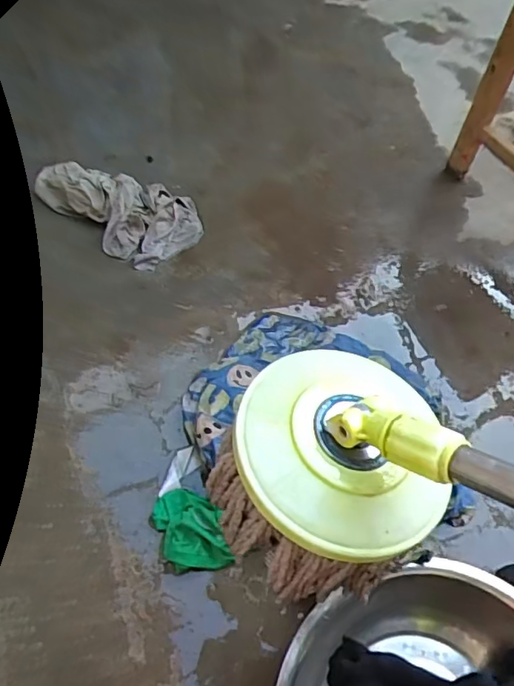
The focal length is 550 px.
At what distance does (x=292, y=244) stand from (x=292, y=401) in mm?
619

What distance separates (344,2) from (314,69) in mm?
352

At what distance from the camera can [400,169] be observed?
1111 millimetres

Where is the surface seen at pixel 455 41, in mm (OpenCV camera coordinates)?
(513, -780, 1420)

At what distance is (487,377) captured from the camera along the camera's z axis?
86.8 centimetres

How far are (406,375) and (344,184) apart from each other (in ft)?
1.484

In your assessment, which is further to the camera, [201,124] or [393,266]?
[201,124]

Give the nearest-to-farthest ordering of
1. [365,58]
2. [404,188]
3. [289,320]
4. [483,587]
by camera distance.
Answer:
[483,587]
[289,320]
[404,188]
[365,58]

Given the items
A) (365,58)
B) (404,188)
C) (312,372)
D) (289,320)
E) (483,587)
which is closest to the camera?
(312,372)

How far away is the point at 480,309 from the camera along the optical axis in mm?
948

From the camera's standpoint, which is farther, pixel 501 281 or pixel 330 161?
pixel 330 161

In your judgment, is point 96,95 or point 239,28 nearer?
point 96,95

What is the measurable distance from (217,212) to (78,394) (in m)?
0.432

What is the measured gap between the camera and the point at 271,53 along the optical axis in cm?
134.0

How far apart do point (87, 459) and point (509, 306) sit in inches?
29.25

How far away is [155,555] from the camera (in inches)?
26.53

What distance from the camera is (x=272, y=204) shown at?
40.27 inches

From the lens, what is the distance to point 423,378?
80.0 cm

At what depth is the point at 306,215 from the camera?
1023 millimetres

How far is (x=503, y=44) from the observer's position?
883 mm

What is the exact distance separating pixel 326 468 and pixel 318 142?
35.98 inches

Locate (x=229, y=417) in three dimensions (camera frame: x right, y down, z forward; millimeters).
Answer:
(-35, 97, 712)

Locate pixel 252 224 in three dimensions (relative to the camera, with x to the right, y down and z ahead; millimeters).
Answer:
(-7, -214, 992)
